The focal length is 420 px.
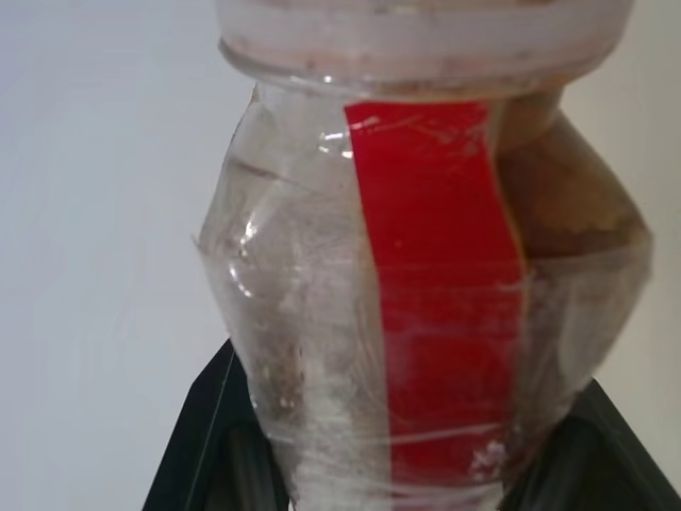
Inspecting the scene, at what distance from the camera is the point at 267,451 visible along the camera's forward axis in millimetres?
71

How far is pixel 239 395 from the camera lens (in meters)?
0.066

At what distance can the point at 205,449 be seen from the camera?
0.060m

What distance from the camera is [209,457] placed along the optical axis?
0.060 metres

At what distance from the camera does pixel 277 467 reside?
7.2 cm

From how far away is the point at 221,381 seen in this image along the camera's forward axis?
68 millimetres
